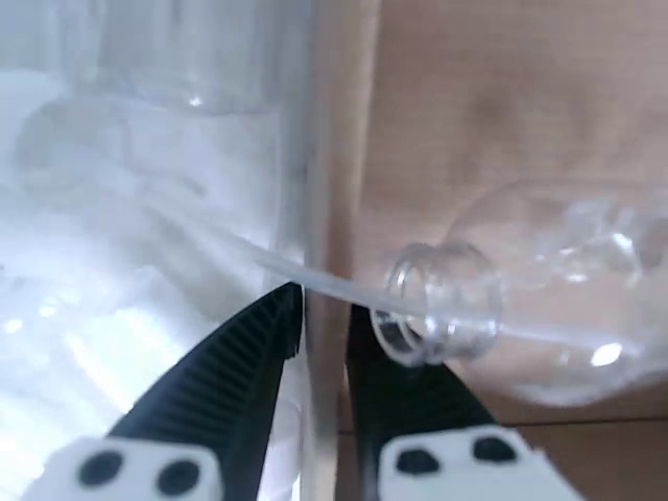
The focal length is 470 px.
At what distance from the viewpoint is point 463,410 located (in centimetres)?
8.9

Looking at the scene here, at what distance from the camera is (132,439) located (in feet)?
0.260

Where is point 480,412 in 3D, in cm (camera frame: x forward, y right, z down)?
(8.9, 2.6, 3.1)

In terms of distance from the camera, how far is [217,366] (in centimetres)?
10.1

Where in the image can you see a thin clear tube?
(198,224)

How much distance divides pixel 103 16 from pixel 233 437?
0.109m

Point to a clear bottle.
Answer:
(552, 260)

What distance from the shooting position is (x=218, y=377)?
9.9cm

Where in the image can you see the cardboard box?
[332, 126]

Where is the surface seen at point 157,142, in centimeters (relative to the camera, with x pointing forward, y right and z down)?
(14.1, -5.6, -3.2)

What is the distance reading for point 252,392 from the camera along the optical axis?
9.7 cm

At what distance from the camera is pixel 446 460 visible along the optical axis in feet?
0.251

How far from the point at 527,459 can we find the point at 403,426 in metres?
0.021

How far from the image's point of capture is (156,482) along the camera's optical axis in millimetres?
71

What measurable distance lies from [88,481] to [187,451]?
15mm

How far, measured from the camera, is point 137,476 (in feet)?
0.236
